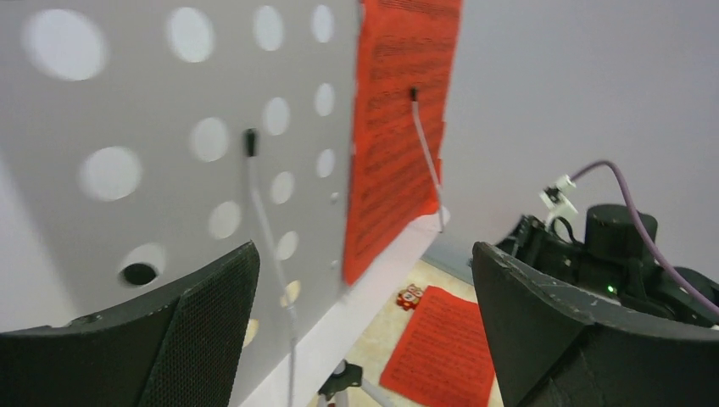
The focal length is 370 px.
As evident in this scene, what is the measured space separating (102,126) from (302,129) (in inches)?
4.22

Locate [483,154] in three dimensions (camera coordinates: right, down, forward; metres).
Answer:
(0.272, -0.113, 0.844)

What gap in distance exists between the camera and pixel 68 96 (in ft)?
0.374

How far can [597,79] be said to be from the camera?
0.640 m

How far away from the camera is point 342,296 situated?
0.333 m

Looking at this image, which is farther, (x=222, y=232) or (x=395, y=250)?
(x=395, y=250)

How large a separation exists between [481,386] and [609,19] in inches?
27.66

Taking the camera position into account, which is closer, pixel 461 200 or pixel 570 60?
pixel 570 60

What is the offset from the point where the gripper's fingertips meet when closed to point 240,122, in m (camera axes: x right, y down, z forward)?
(-0.060, -0.058, 0.026)

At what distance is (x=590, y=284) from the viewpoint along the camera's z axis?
471 mm

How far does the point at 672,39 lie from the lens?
1.834 feet

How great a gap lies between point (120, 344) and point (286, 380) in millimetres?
226

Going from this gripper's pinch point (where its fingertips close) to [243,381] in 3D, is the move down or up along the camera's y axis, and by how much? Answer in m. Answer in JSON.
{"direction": "down", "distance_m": 0.098}

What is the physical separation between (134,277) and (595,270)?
50.8 centimetres

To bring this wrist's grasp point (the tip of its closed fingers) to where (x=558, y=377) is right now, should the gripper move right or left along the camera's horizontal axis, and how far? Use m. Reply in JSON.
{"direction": "right", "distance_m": 0.045}

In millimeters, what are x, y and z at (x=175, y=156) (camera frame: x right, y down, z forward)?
(-79, -19, 151)

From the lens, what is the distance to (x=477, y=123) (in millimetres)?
821

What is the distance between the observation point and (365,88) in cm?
26.3

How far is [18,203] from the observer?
0.362 feet

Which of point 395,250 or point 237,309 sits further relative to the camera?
point 395,250

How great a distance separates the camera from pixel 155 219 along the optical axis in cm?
15.0

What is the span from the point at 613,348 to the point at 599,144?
0.743 metres

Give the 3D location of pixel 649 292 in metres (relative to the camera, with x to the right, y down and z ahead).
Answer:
(0.333, 0.104, 0.424)

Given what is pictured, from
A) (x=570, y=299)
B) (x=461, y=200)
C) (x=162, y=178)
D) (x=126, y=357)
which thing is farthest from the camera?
(x=461, y=200)

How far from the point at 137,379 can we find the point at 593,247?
513mm

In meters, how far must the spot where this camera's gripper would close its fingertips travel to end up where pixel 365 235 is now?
0.184

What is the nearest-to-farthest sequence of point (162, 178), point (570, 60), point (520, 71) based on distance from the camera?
point (162, 178) < point (570, 60) < point (520, 71)
